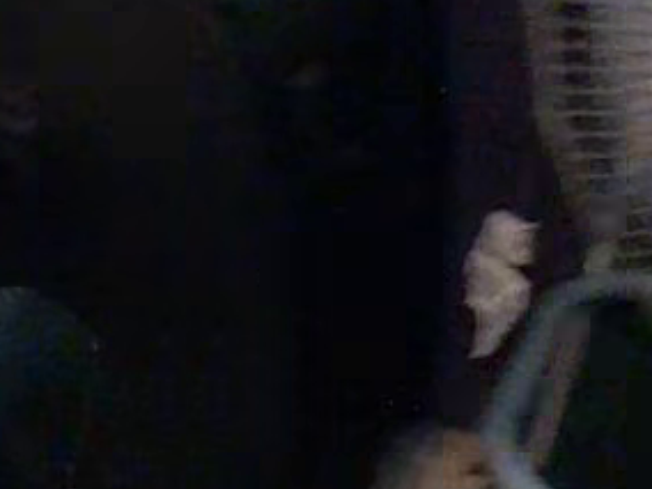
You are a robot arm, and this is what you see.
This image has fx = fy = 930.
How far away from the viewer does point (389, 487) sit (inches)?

It's 37.3 in away.

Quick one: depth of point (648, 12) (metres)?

It's about 0.384 m away.

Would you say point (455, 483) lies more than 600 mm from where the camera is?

yes

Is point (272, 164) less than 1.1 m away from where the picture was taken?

yes

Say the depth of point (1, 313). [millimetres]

The depth is 87 mm.

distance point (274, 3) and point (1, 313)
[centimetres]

approx 49.0 cm

